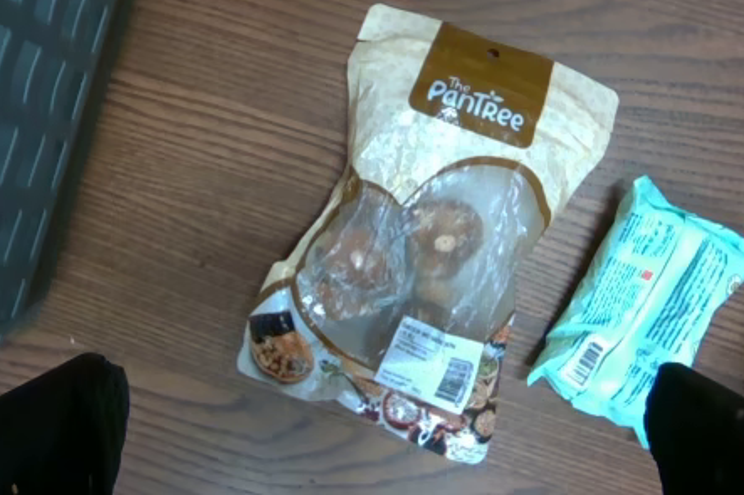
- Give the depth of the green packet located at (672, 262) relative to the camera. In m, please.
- 0.29m
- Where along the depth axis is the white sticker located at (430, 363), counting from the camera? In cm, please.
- 28cm
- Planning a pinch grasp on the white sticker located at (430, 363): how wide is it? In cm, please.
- 5cm
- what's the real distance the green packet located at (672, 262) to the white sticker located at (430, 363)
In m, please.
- 0.14m
